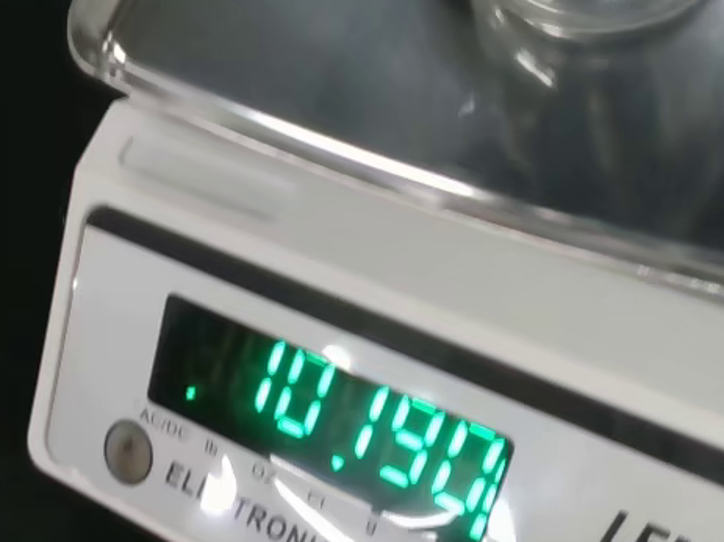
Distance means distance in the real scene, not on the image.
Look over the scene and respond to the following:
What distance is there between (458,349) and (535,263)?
0.020 meters

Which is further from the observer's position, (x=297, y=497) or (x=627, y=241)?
(x=297, y=497)

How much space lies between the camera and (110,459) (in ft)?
0.688

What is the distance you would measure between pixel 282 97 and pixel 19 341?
0.121 meters

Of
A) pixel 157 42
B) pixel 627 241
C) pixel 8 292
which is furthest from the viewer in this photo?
pixel 8 292

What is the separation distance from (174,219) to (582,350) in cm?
8.5

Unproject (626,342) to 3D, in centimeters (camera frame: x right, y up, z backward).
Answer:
(4.4, -1.2, -16.3)

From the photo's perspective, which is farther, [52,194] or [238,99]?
[52,194]

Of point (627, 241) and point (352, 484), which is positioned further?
point (352, 484)

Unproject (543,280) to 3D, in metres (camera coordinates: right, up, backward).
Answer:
(0.032, -0.002, -0.170)

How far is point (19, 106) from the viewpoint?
0.922 ft

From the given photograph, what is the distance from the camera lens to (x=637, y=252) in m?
0.160

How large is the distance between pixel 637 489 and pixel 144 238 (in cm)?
10.7

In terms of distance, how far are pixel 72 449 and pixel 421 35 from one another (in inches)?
4.70

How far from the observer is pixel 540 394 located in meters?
0.167

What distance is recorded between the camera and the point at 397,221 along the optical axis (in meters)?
0.180

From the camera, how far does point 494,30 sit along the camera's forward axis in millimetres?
173

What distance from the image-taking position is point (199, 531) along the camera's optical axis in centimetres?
20.2

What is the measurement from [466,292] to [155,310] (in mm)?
67

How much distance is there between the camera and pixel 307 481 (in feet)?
0.621

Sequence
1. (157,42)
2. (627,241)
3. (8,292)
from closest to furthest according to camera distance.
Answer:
(627,241) < (157,42) < (8,292)

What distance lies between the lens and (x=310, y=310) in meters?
0.184

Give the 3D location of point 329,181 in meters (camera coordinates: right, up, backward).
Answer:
(-0.006, 0.017, -0.186)
